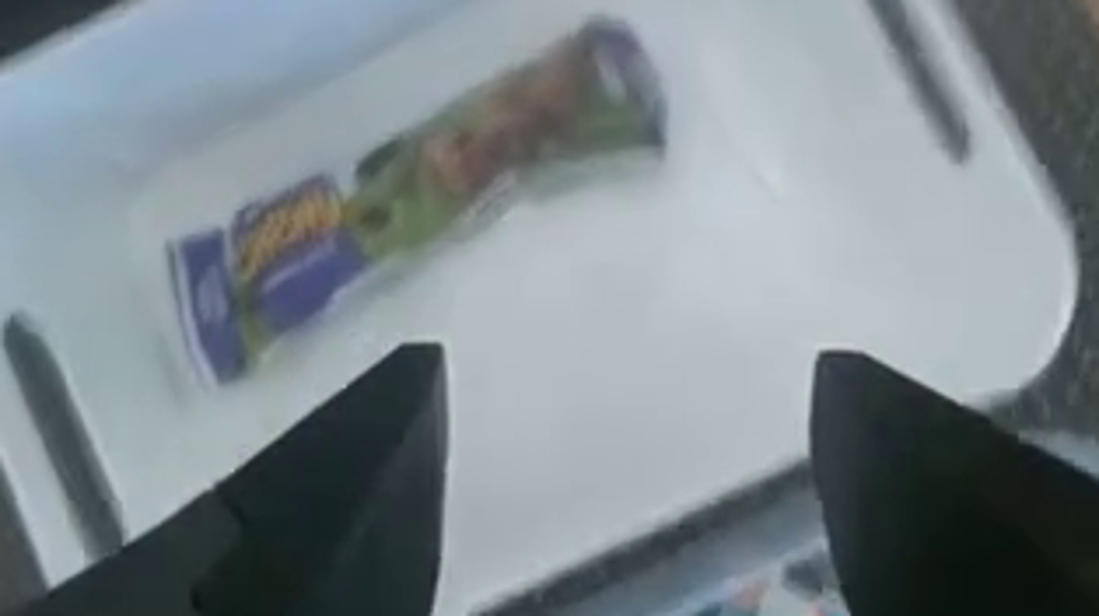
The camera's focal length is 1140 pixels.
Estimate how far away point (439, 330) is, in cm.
28.8
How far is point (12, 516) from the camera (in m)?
0.301
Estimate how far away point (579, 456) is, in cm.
28.1
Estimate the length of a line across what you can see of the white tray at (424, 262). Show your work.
Actual size ≈ 20.0 cm
Opposite edges: (6, 471), (946, 2)
Size in pixels = √((946 − 6)² + (471 − 2)²) = 1051 px
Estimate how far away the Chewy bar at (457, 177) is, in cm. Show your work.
Actual size ≈ 13.2 cm
Opposite edges: (184, 321), (652, 75)
Size in pixels = √((652 − 184)² + (321 − 75)²) = 529 px
Depth = focal length × actual size ÷ size in pixels = 1140 × 13.2 ÷ 529 = 28.4 cm
